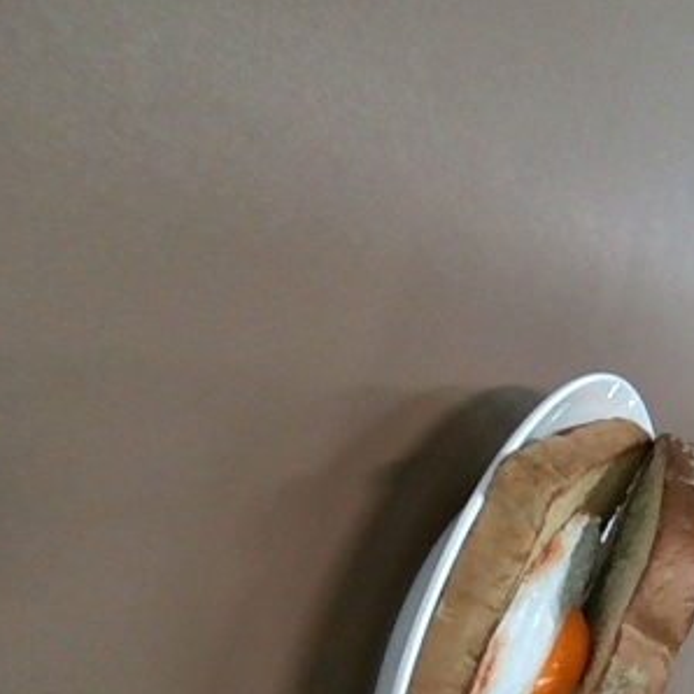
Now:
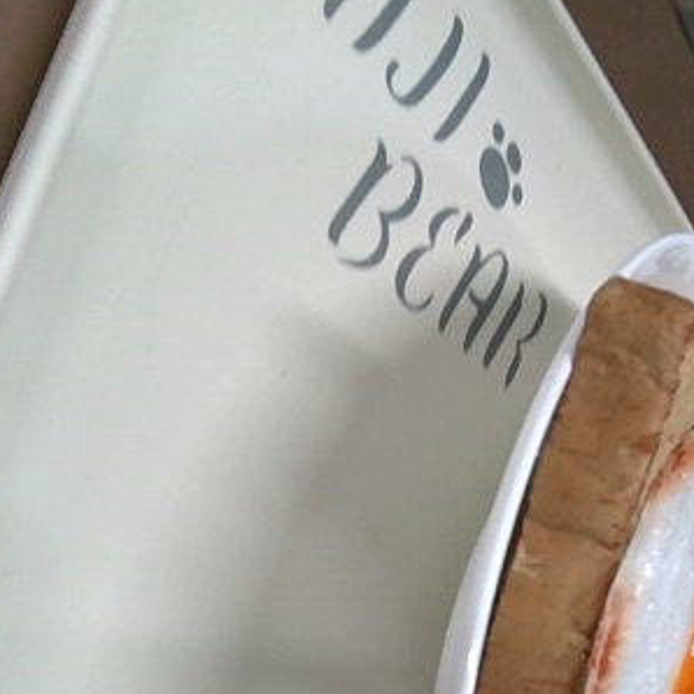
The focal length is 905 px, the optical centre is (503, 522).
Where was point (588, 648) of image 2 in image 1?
moved
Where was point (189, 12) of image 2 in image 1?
out of view
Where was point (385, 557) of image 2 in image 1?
out of view
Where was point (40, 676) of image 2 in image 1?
out of view
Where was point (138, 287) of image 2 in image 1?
out of view
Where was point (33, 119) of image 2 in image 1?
out of view
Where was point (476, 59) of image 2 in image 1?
out of view
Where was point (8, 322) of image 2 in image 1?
out of view
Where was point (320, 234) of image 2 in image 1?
out of view
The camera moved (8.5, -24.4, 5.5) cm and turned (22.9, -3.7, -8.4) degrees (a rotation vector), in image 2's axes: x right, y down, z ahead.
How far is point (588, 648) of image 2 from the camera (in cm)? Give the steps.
Same point in image 1: it moved, so can't triangulate
Estimated depth ≈ 15.3 cm
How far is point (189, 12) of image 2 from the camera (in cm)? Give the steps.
Same point in image 1: out of view, so can't triangulate
Estimated depth ≈ 14.6 cm
